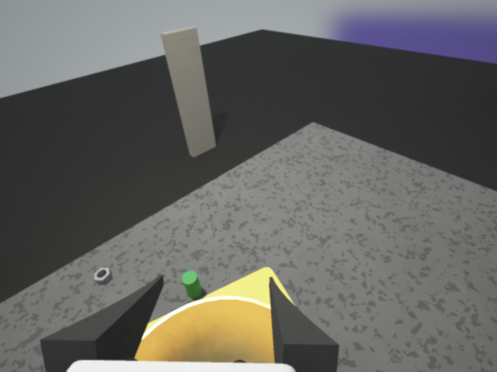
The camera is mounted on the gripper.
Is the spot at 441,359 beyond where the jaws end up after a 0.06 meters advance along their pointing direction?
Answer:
Yes.
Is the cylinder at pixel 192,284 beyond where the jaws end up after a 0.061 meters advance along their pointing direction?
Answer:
Yes.
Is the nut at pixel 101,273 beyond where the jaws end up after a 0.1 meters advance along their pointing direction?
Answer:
Yes.
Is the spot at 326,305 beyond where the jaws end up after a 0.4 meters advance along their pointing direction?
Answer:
No.
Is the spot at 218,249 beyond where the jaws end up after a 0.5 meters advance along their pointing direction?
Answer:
No.
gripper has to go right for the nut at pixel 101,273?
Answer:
No.
